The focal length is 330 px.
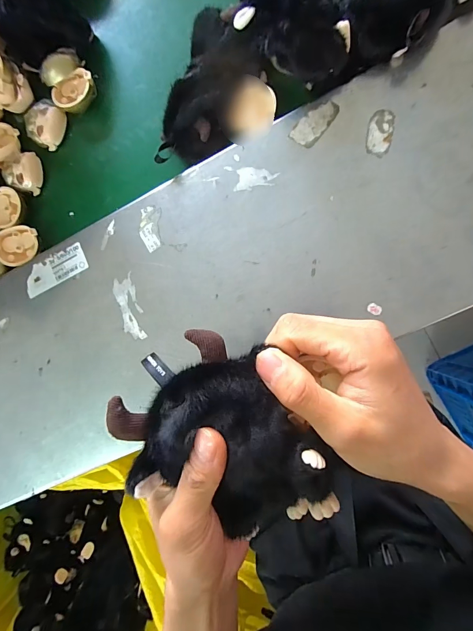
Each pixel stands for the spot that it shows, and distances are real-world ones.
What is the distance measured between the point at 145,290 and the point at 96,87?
24.4 centimetres

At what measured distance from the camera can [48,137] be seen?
0.381 m

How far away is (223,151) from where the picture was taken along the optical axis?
0.335 metres

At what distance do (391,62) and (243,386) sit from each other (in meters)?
0.338

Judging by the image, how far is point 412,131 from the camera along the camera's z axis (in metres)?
0.301

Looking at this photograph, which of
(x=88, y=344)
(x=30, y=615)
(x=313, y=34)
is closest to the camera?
(x=313, y=34)

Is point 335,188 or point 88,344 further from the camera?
point 88,344

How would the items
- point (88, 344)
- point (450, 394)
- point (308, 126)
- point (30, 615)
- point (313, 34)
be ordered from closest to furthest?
point (313, 34) < point (308, 126) < point (88, 344) < point (30, 615) < point (450, 394)

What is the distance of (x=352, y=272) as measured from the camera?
311mm

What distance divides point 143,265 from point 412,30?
0.317 metres

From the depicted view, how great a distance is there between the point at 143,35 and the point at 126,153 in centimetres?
13.5

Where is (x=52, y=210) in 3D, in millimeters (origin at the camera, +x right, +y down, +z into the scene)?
(-218, -125, 392)

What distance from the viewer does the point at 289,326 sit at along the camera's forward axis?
0.190 metres

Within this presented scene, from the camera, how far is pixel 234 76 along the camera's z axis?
0.328m

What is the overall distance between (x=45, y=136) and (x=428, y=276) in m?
0.436

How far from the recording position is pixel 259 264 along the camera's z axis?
326 millimetres

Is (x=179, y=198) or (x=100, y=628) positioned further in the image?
(x=100, y=628)

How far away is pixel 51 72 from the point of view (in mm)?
366

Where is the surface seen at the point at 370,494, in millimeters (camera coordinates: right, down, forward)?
(144, 193, 356)

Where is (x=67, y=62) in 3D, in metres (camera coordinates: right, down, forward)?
(-0.188, -0.281, 0.368)

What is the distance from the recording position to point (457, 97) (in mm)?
295

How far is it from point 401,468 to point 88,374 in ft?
1.008

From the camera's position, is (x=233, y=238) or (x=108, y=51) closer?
(x=233, y=238)
